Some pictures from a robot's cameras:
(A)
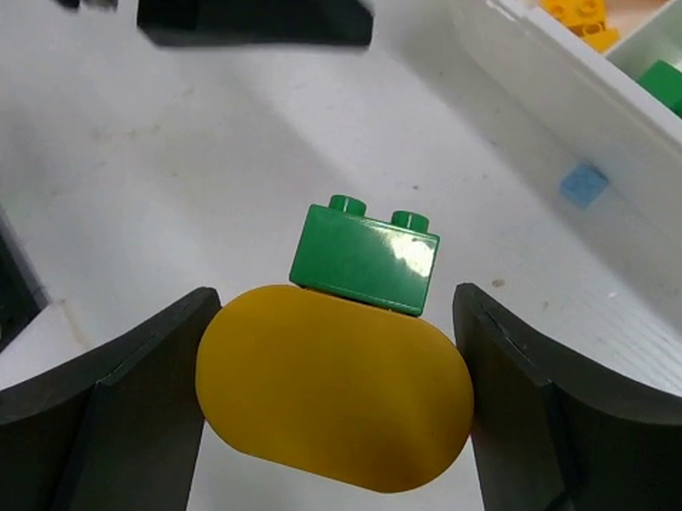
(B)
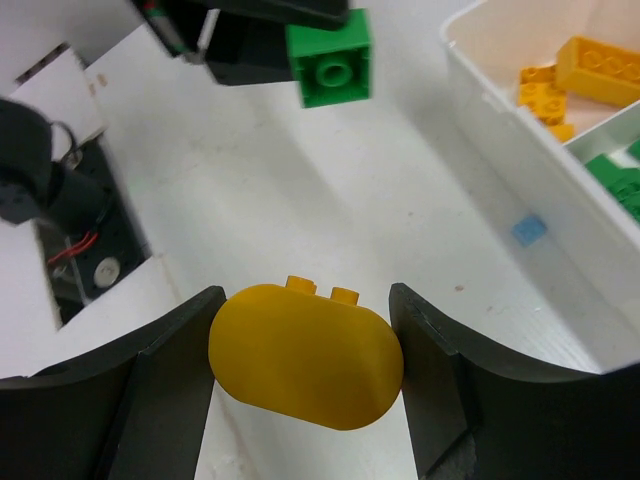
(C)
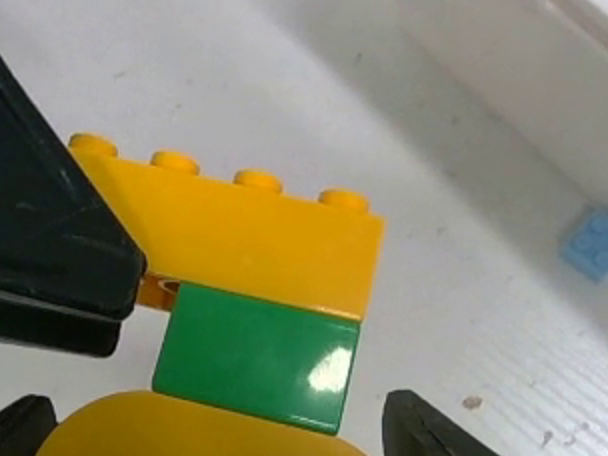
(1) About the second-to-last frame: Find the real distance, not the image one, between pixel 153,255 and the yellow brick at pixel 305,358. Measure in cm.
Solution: About 31.3 centimeters.
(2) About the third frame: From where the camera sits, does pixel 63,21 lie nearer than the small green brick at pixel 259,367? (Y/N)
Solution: N.
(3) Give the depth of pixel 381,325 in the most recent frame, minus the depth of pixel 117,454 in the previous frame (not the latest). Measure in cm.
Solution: 19.2 centimeters.
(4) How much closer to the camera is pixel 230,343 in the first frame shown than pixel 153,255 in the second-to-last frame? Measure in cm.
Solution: 26.2 centimeters.
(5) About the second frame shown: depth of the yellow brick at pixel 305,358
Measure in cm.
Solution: About 12.3 centimeters.
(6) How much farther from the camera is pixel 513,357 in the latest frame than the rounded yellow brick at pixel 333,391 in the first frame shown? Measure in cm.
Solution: 12.9 centimeters.
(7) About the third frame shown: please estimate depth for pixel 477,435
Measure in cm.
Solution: About 24.6 centimeters.
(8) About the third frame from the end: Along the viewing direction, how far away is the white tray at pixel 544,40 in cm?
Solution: About 21.3 centimeters.
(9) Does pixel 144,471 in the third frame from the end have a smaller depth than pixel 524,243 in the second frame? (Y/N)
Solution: Y.
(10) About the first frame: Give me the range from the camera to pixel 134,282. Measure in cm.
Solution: About 35.7 centimeters.
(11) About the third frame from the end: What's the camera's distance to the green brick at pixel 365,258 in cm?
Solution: About 12.9 centimeters.
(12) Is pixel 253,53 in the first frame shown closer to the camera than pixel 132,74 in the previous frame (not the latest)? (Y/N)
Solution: Y.
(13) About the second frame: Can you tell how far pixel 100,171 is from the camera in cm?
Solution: About 44.8 centimeters.
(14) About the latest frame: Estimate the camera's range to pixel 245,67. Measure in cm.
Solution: About 30.4 centimeters.
